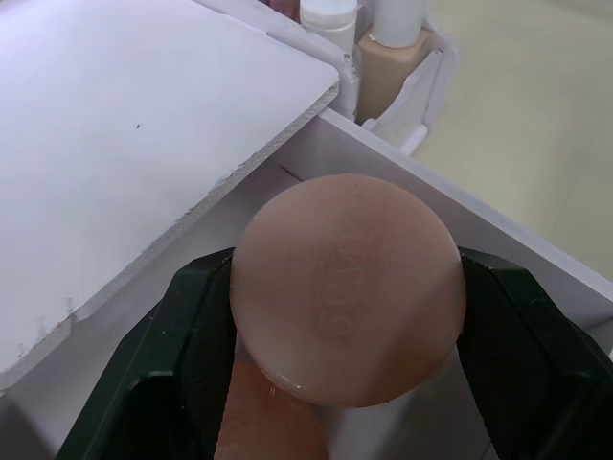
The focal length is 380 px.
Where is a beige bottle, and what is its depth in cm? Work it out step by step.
Position in the image: (395, 47)
Endpoints: (363, 61), (420, 62)
Apparent size = √((420 − 363)² + (62 − 61)²) = 57 px
Actual size ≈ 3.2 cm
Depth = focal length × actual size ÷ apparent size = 380 × 3.2 ÷ 57 = 21.3 cm
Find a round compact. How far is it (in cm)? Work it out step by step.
Position in the image: (348, 289)
Endpoints: (235, 319), (461, 262)
Apparent size = √((461 − 235)² + (319 − 262)²) = 233 px
Actual size ≈ 5.0 cm
Depth = focal length × actual size ÷ apparent size = 380 × 5.0 ÷ 233 = 8.2 cm
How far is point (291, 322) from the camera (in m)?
0.075
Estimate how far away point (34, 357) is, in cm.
7.5
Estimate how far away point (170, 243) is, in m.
0.090
